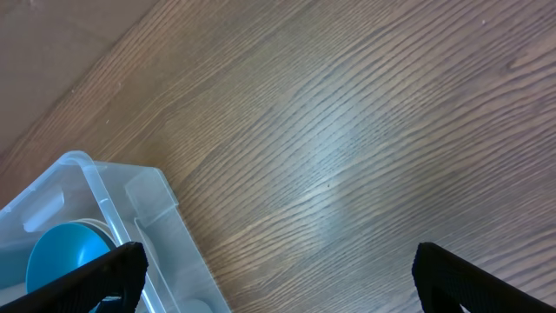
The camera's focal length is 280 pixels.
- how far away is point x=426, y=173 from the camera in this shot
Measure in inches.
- Approx. 12.8 inches
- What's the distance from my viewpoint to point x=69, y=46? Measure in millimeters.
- Approx. 442 millimeters
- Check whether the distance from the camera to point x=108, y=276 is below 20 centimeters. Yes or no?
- Yes
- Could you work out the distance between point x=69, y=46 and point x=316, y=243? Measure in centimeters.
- Approx. 48.1 centimeters
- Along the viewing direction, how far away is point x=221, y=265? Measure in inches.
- Approx. 15.9 inches
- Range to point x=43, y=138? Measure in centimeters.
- Approx. 51.9 centimeters
